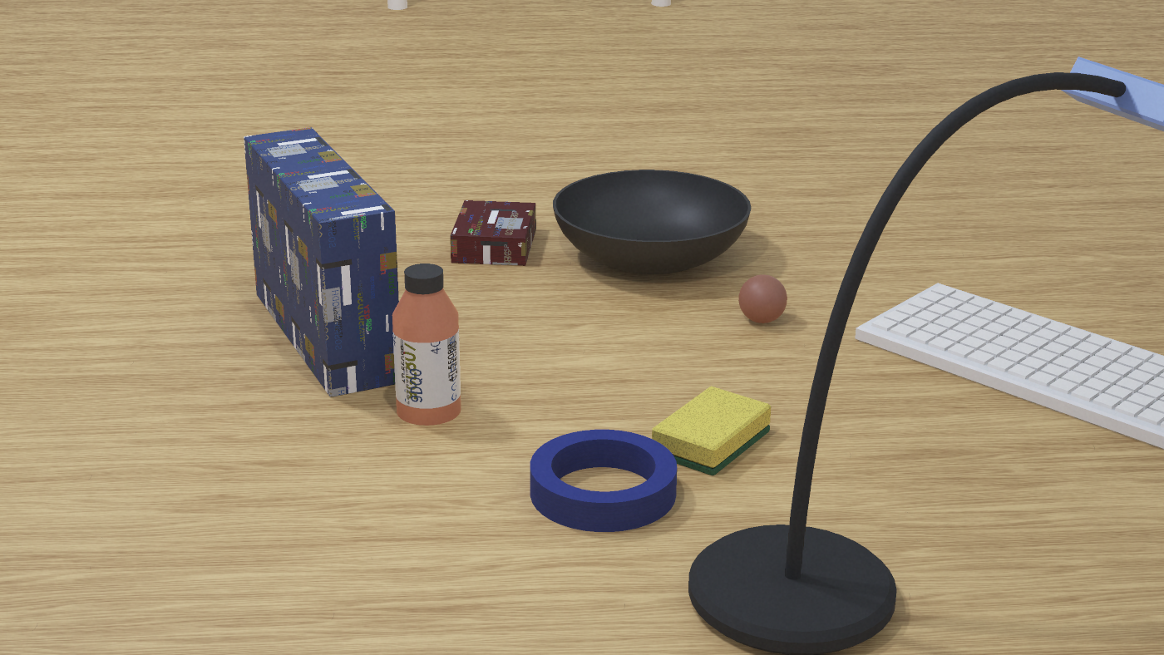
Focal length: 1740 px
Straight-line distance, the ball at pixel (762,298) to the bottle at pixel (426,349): 1 ft.
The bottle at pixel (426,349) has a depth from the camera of 4 ft.
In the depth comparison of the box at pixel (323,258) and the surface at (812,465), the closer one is the surface at (812,465).
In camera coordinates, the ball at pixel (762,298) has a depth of 5 ft.
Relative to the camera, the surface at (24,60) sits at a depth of 7 ft.
